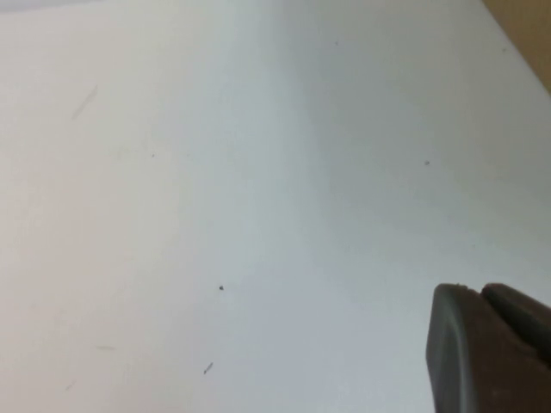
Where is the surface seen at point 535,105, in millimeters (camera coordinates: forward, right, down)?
(306, 149, -61)

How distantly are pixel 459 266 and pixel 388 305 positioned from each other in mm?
40

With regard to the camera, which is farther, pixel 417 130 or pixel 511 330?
pixel 417 130

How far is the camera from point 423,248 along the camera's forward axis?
24.3cm

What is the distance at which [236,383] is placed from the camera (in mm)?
207

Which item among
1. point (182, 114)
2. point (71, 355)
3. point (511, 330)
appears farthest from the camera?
point (182, 114)

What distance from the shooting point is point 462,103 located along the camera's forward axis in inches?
12.22

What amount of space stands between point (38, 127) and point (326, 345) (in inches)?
8.83

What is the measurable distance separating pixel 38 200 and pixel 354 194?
0.169 m

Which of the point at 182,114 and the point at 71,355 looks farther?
the point at 182,114

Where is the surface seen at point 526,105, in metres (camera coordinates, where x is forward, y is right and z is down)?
(0.306, 0.144, -0.062)

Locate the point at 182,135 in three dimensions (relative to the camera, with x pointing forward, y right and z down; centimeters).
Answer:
(30.8, -5.6, -4.5)

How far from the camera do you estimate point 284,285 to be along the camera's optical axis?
23.5 centimetres

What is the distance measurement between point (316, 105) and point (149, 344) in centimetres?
17.3

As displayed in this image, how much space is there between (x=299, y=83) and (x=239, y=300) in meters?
0.161

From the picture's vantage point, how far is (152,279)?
0.800 feet

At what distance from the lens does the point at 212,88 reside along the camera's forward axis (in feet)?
1.097

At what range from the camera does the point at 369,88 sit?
324 millimetres

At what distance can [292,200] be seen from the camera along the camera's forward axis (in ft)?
0.898

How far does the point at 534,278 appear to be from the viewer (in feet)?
0.738

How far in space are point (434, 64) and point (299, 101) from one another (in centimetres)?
9.1

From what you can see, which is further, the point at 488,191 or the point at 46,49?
the point at 46,49

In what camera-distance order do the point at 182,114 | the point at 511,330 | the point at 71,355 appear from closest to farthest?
1. the point at 511,330
2. the point at 71,355
3. the point at 182,114
